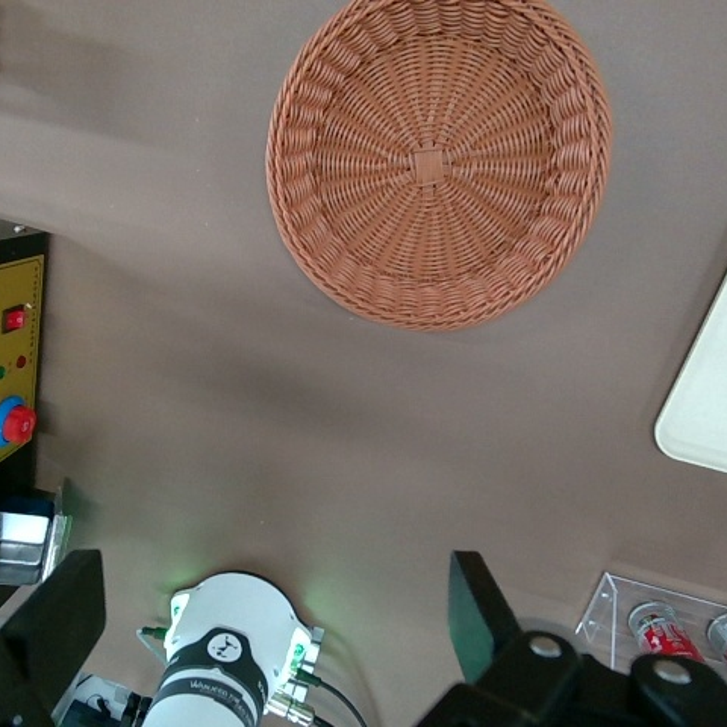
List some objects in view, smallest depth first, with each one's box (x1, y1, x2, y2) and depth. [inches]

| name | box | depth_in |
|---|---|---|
| round wicker basket | [267, 0, 612, 330] | 21.6 |
| red soda can | [629, 601, 704, 662] | 25.6 |

